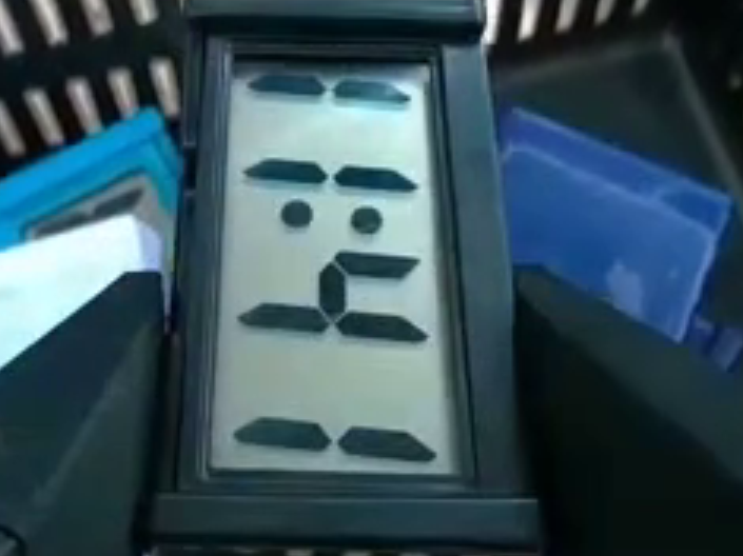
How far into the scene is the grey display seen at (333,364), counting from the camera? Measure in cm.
The grey display seen at (333,364) has a depth from the camera of 9.6 cm.
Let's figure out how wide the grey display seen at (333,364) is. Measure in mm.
In reality, the grey display seen at (333,364) is 22 mm wide.
